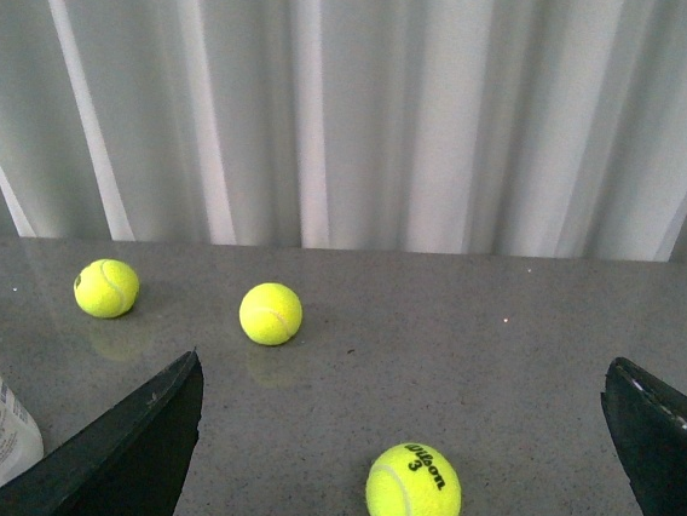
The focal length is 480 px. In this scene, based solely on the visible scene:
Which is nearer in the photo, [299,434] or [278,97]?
[299,434]

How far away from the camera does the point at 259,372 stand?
1.631 feet

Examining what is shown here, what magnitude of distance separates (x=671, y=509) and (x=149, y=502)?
0.088m

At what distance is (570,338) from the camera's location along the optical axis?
55.1 centimetres

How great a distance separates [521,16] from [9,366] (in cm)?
70.5

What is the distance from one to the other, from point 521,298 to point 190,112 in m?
0.505

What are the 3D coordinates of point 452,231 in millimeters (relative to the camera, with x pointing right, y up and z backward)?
(166, 39, -726)

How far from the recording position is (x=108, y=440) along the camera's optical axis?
0.073 m

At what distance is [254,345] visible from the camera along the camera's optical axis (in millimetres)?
533

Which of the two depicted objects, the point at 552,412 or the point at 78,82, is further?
the point at 78,82

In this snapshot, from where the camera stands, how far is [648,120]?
0.648 metres

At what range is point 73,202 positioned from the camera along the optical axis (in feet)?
2.443

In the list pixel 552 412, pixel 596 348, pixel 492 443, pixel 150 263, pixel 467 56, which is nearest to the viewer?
pixel 492 443

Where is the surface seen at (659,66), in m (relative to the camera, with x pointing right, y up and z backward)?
(0.410, 0.249, -0.609)

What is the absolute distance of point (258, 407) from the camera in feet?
1.497

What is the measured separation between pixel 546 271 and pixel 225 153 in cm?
47.9

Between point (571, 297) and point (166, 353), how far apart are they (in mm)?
506

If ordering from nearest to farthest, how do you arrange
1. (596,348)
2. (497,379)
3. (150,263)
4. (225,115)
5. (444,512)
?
(444,512), (497,379), (596,348), (225,115), (150,263)

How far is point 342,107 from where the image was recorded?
622mm

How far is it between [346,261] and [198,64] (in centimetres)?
32.2

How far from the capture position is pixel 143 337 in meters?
0.546

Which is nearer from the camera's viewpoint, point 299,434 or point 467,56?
point 299,434

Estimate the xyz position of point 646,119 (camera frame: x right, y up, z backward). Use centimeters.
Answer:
(41.7, 19.1, -64.8)
